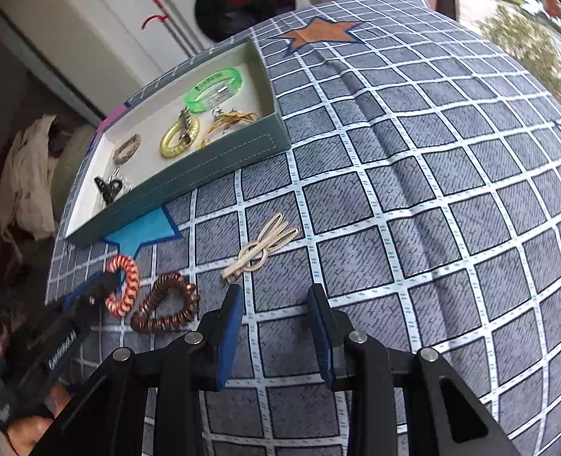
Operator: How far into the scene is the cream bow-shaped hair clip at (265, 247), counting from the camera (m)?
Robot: 0.152 m
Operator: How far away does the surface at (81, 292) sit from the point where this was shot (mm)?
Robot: 146 mm
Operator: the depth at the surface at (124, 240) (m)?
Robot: 0.209 m
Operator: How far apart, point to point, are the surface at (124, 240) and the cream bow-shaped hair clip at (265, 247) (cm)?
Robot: 15.6 cm
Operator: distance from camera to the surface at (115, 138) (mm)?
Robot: 327 mm
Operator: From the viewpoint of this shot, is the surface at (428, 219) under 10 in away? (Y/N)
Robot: Y
